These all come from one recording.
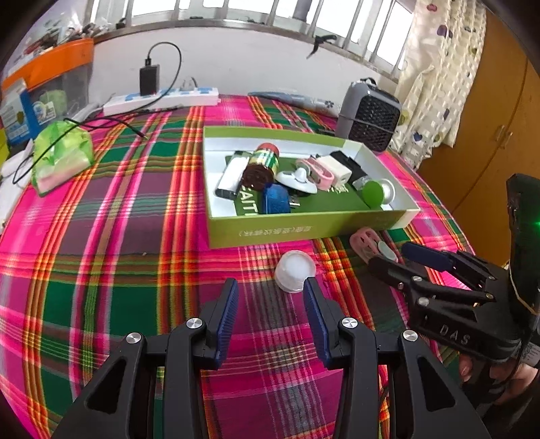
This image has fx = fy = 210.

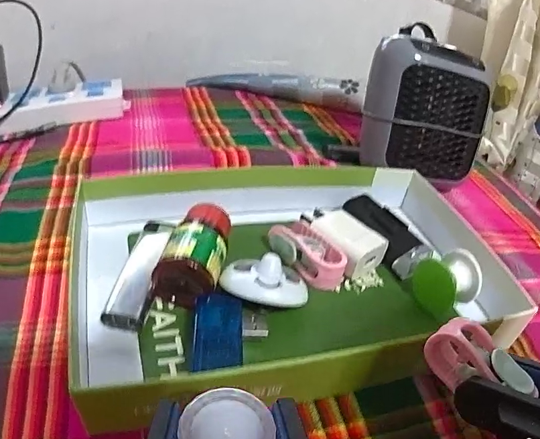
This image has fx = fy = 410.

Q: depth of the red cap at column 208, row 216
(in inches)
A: 8.7
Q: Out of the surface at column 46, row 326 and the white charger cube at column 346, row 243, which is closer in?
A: surface at column 46, row 326
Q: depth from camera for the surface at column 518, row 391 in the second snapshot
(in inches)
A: 4.6
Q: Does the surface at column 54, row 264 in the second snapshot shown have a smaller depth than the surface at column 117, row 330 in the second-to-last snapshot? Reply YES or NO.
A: NO.
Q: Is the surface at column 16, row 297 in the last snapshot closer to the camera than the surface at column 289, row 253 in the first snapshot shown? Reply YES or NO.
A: NO.
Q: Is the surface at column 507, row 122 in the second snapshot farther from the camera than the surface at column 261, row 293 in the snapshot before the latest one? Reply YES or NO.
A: YES.
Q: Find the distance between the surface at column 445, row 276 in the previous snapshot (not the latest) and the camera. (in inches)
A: 7.6
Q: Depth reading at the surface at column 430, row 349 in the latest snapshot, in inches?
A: 5.9
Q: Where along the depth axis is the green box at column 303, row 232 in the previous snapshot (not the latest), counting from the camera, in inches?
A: 6.6
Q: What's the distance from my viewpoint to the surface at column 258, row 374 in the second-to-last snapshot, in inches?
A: 4.2
